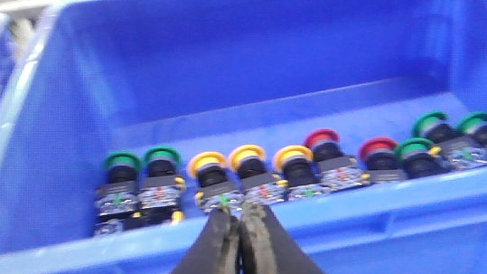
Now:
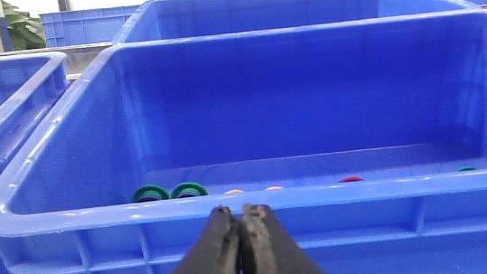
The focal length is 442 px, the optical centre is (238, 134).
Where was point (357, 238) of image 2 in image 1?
[330, 243]
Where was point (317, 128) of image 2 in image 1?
[286, 72]
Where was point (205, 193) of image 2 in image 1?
[178, 155]
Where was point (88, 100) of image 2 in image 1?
[41, 81]
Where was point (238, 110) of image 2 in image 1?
[204, 61]
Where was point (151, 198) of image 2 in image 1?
[122, 166]
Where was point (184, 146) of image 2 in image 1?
[151, 100]
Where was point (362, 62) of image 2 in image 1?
[330, 2]
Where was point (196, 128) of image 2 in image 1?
[161, 82]
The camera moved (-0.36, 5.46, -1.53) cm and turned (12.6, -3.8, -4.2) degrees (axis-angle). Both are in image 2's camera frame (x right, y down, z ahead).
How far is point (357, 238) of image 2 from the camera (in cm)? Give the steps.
In image 1: (330, 243)
Lens distortion: small
Without the rotation = (330, 243) rotated by (-12.6, 3.8, 4.2) degrees = (358, 365)
Shift in y = 365 - 238 = 127 px
Pixels from centre = 365 - 134 = 231 px
Depth = (focal length · move down - pixels from centre · move ahead) / shift = (442 · 5.46 - 231 · (-1.53)) / 127 = (2413.32 - (-353.43)) / 127 = 2766.75 / 127 = 21.8 cm
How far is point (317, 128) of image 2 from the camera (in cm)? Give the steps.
In image 1: (286, 72)
Lens distortion: small
Without the rotation = (286, 72) rotated by (-12.6, 3.8, 4.2) degrees = (317, 174)
Shift in y = 174 - 128 = 46 px
Pixels from centre = 174 - 134 = 40 px
Depth = (focal length · move down - pixels from centre · move ahead) / shift = (442 · 5.46 - 40 · (-1.53)) / 46 = (2413.32 - (-61.2)) / 46 = 2474.52 / 46 = 53.8 cm
